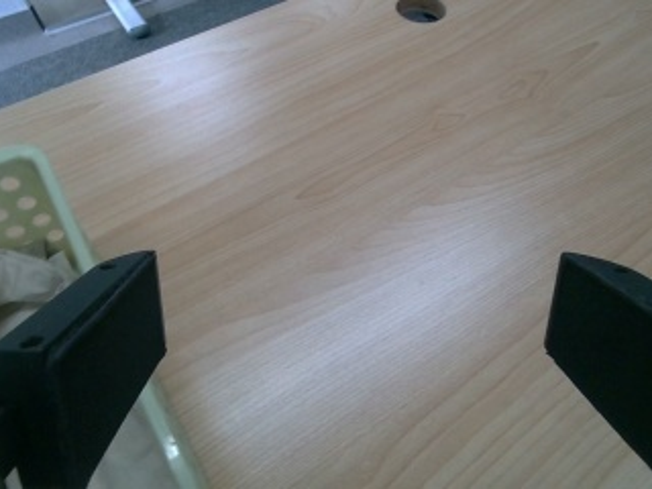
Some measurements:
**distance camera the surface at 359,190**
The surface at 359,190 sits about 31.4 centimeters away.

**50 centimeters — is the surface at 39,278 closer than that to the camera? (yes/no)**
Yes.

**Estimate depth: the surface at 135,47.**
Looks like 141.5 centimeters.

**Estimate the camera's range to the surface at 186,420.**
The surface at 186,420 sits about 23.2 centimeters away.

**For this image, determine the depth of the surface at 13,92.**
Depth: 129.8 centimeters.

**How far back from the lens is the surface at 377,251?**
Its depth is about 28.8 centimeters.

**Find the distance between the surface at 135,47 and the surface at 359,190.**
Approximately 140.8 centimeters.

